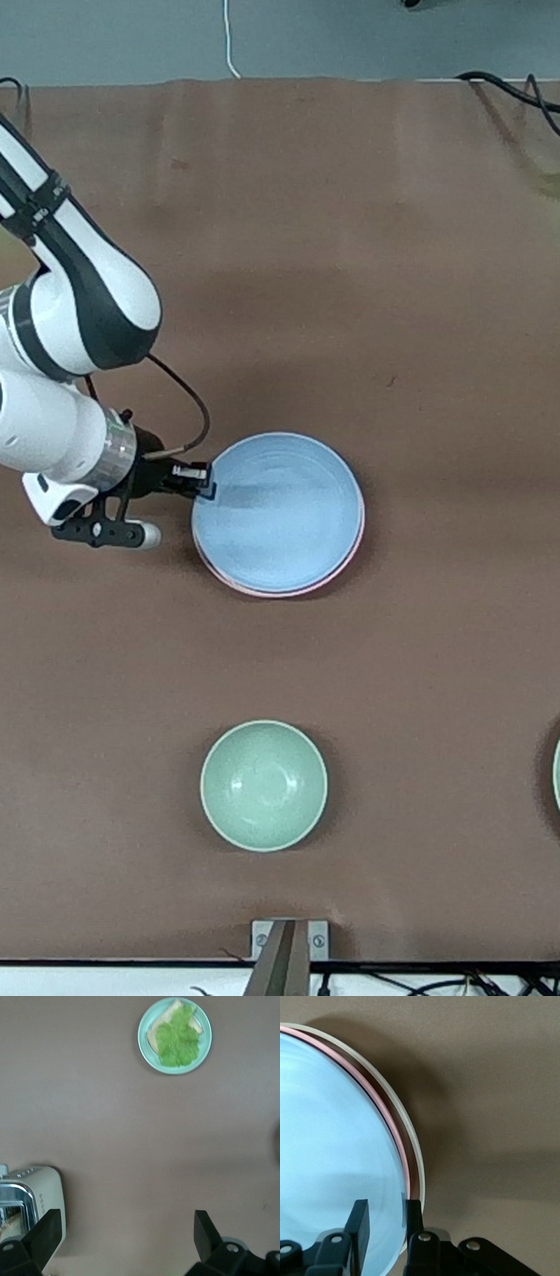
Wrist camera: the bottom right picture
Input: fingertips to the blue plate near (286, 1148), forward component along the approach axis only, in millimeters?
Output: 53 mm
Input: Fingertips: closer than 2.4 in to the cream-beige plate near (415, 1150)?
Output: Yes
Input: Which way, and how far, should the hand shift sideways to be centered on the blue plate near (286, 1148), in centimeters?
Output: Left 7.8 cm
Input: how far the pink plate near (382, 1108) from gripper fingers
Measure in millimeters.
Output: 63 mm
